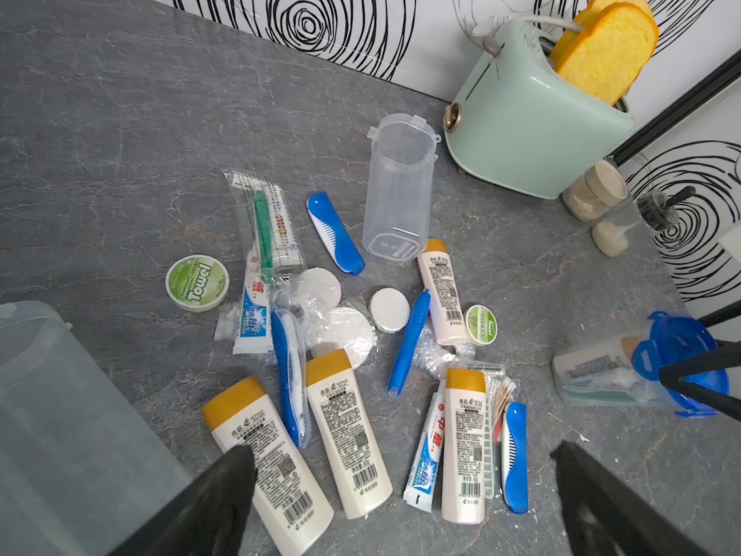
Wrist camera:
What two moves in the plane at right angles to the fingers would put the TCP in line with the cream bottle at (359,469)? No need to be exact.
34 mm to the left, 156 mm down
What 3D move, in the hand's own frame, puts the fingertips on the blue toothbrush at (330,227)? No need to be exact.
79 mm to the left, 31 mm down, 275 mm forward
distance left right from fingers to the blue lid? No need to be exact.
263 mm to the right
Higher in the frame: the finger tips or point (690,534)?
The finger tips
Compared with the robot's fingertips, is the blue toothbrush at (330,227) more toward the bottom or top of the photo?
Top
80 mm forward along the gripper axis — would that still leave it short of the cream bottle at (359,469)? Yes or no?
Yes
